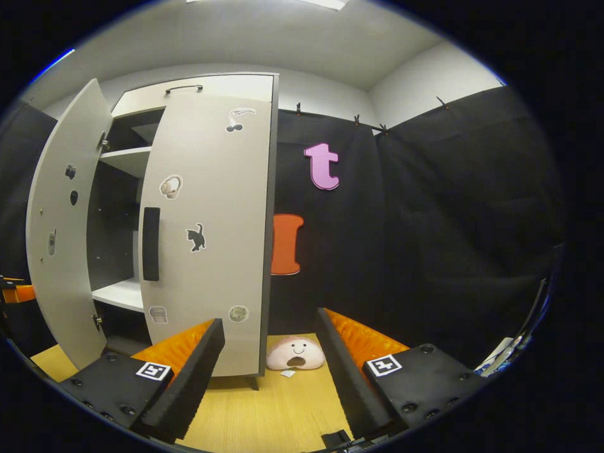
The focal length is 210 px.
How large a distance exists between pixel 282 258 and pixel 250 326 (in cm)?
57.2

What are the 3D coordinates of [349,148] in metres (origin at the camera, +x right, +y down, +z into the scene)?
(0.313, -0.541, 1.148)

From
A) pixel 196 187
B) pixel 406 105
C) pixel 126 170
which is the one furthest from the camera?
pixel 406 105

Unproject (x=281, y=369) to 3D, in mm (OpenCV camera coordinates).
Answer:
(-45, 614, 584)

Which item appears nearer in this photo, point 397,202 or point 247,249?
point 247,249

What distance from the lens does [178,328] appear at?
0.351 meters

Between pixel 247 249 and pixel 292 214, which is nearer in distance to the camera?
pixel 247 249

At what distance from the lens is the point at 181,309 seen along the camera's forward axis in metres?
0.360

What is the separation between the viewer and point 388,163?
1143mm

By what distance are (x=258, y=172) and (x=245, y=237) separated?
0.173m

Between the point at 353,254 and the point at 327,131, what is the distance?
33.33 inches

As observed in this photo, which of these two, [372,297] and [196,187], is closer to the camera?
[196,187]

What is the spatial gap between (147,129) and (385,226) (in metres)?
1.300

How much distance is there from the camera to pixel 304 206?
1.025 metres

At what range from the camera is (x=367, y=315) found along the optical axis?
3.499 feet

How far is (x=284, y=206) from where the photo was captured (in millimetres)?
998

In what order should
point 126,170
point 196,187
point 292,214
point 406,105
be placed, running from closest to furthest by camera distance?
1. point 196,187
2. point 126,170
3. point 292,214
4. point 406,105

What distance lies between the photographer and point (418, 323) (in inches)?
31.59

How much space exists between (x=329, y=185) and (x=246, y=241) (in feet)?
2.501

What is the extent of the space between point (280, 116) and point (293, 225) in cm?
76.9

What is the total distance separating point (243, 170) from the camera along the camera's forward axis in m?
0.427

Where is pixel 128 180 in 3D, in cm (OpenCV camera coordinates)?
(-64.4, -21.0, 53.4)

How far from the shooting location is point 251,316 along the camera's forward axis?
416 mm
